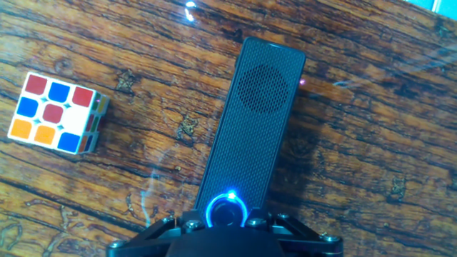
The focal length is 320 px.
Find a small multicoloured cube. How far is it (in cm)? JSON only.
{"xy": [61, 109], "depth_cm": 26.5}
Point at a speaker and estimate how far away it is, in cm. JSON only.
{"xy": [270, 63], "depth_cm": 28.8}
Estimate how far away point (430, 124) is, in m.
0.378
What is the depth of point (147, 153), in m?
0.330
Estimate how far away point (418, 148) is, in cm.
37.5
